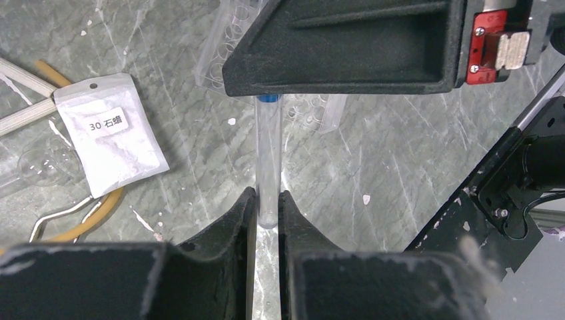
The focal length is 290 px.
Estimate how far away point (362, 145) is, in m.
0.306
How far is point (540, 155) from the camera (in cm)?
33.0
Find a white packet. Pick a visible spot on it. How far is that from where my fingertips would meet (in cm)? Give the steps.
Where the fingertips would meet: pixel (269, 195), depth ≈ 14.9 cm
White packet: pixel (98, 103), depth ≈ 23.1 cm
Ahead = object depth - fingertip depth = 23.1 - 14.9 = 8.2 cm
Right of the fingertips ≈ -14.2 cm
Down from the fingertips ≈ -6.5 cm
Straight-line distance = sqrt(ahead^2 + right^2 + down^2) = sqrt(8.2^2 + (-14.2)^2 + (-6.5)^2) = 17.6 cm
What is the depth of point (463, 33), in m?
0.078
